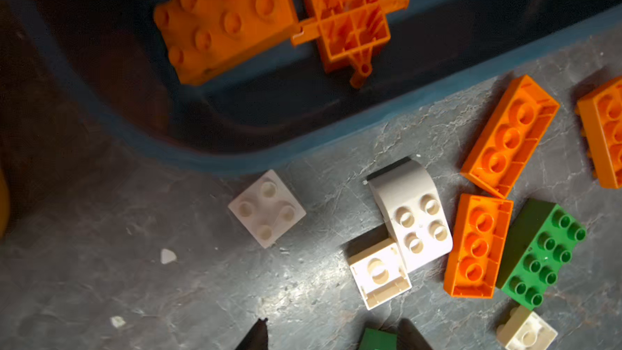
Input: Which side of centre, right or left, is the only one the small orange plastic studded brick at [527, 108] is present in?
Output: right
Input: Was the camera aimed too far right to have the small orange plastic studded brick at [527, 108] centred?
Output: no
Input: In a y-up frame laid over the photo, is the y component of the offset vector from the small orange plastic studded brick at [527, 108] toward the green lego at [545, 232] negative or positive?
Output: negative
